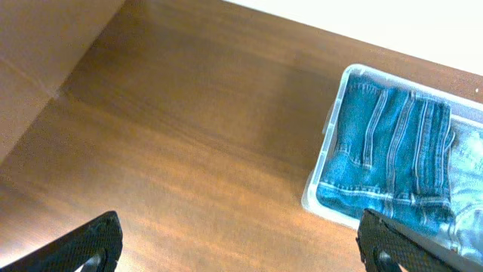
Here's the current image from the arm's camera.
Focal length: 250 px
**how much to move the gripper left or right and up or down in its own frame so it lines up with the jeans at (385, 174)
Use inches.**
8.9 in right, then 5.9 in down.

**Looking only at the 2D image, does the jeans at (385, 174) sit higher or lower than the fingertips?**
Higher.

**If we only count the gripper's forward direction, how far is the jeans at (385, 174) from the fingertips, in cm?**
24.8 cm.

